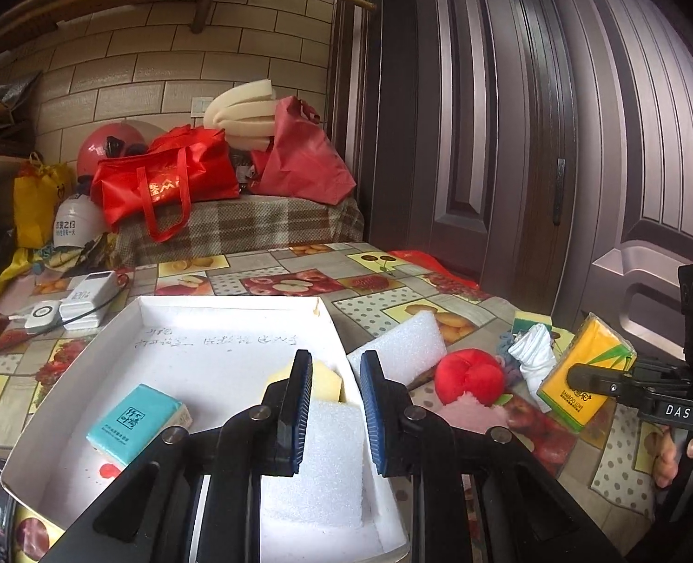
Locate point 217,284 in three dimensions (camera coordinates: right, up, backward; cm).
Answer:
(-23.1, -0.4, -47.7)

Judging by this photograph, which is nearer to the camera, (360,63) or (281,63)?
(360,63)

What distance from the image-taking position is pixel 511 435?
6.3 centimetres

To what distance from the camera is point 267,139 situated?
81.1 cm

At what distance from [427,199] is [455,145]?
221 millimetres

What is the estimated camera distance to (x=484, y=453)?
0.202ft

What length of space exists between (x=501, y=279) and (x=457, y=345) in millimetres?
498

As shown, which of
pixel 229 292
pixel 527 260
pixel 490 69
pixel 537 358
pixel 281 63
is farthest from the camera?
pixel 281 63

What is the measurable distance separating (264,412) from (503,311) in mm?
477

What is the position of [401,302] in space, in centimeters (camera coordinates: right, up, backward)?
(9.1, -3.4, -46.6)

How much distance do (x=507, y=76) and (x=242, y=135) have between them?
821 millimetres

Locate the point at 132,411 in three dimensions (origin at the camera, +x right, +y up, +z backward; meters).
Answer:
(-0.155, -0.093, -0.149)

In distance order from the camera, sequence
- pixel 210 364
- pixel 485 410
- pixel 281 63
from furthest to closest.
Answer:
pixel 281 63, pixel 210 364, pixel 485 410

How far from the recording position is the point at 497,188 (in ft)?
2.326

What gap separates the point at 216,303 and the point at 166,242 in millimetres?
456

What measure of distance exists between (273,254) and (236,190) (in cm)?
26.3

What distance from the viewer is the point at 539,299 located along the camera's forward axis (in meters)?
0.536

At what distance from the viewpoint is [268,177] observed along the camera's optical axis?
78.3 cm

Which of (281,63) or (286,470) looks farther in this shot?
(281,63)

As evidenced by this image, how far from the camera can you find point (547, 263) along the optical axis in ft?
1.674

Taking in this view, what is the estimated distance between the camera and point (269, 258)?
2.085 ft

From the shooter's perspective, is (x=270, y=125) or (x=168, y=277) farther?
(x=270, y=125)

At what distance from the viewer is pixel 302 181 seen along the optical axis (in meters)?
0.776
